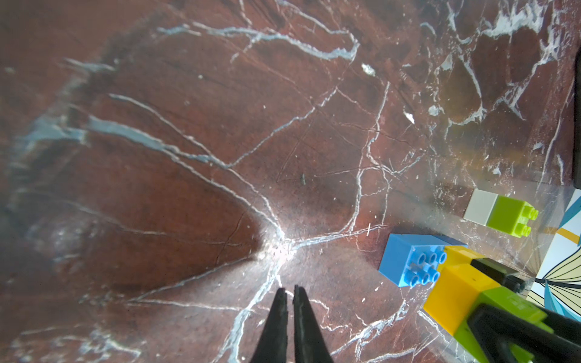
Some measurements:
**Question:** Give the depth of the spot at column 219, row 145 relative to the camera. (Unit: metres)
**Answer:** 0.089 m.

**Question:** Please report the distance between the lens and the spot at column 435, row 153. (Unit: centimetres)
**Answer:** 16.6 cm.

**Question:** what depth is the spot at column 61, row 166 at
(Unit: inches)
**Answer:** 2.6 in.

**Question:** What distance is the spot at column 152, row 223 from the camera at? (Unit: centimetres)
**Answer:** 8.3 cm.

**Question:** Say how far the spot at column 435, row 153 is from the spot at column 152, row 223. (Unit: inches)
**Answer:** 7.8 in.

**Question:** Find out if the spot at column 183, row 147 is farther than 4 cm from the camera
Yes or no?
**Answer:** Yes.

